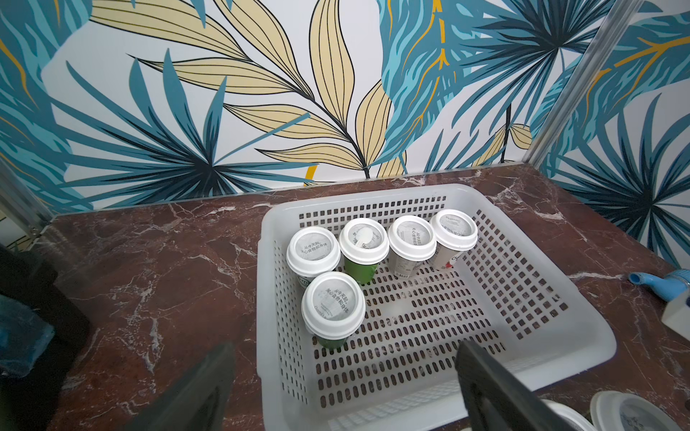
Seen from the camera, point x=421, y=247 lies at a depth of 32.9 centimetres.
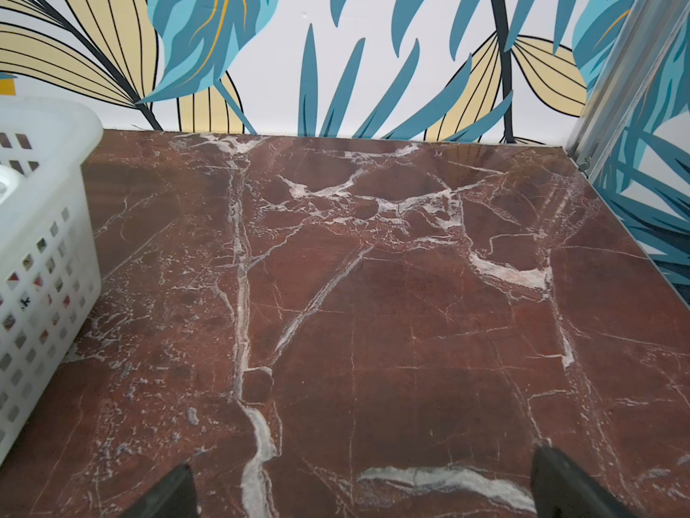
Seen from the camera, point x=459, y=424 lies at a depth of 19.1 centimetres.
